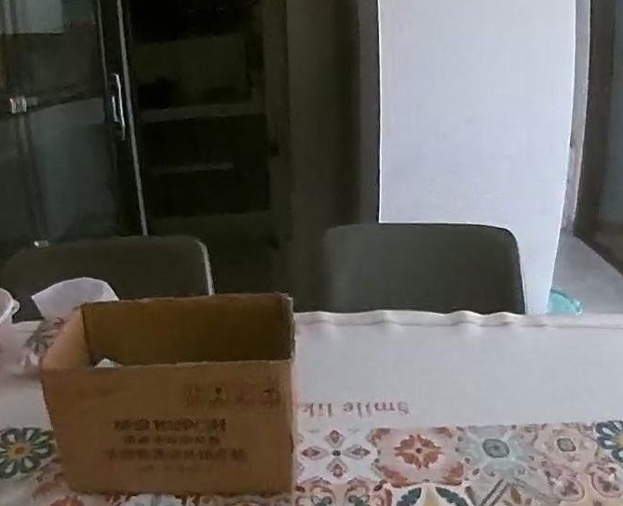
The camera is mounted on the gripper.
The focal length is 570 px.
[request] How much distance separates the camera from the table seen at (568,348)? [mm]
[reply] 816 mm
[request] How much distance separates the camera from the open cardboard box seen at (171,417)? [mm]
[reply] 486 mm
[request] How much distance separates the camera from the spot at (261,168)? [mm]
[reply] 1982 mm
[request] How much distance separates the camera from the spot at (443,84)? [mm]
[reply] 1599 mm
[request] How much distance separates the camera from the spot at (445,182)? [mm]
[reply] 1701 mm
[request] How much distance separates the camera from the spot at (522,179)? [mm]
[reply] 1701 mm
